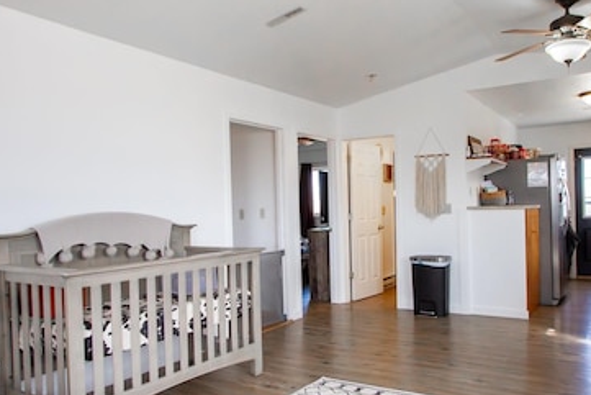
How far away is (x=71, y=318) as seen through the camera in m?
2.48

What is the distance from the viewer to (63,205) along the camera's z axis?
10.9ft

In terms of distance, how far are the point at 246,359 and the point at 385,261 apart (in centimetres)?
409

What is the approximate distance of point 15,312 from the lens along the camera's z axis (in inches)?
112

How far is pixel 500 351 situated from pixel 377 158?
3.53 metres

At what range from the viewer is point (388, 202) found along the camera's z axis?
725 cm

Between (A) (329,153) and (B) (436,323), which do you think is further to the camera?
(A) (329,153)

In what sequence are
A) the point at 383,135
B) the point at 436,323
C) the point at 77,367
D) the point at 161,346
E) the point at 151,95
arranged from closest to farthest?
the point at 77,367
the point at 161,346
the point at 151,95
the point at 436,323
the point at 383,135

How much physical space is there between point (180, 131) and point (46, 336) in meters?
1.95

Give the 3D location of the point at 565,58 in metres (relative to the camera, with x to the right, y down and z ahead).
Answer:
(1.84, -0.95, 3.24)

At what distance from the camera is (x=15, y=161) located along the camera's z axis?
122 inches

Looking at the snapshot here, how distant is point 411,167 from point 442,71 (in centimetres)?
110

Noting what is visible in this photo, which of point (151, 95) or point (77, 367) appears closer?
point (77, 367)

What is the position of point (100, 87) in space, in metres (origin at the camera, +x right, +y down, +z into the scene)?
(-1.29, -0.73, 3.55)

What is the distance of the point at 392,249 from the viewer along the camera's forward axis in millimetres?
7343

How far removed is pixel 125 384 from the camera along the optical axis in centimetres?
283

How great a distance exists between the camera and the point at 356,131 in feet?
19.5

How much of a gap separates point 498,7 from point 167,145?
2728mm

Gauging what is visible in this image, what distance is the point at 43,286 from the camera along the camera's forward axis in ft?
8.64

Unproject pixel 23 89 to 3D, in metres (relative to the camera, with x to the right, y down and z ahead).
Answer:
(-1.58, -0.63, 3.16)

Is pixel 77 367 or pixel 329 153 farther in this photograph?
pixel 329 153

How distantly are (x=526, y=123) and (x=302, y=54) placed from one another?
4569 mm

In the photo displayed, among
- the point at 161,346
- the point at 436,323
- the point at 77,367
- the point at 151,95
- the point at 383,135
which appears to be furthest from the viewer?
the point at 383,135
